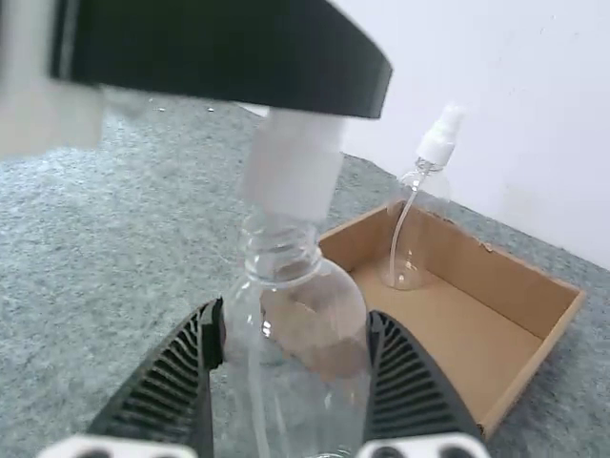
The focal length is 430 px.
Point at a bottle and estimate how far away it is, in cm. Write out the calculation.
Location: (424, 188)
Endpoints: (397, 288), (441, 115)
Apparent span = sqrt((441 - 397)**2 + (288 - 115)**2) = 179 px
Actual span ~ 13.1 cm
Distance from the camera = focal length * actual span / apparent span = 430 * 13.1 / 179 = 31.5 cm
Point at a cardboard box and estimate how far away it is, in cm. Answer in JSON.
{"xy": [490, 317], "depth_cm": 31.0}
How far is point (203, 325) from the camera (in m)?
0.113
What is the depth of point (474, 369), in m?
0.271
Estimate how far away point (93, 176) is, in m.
0.386
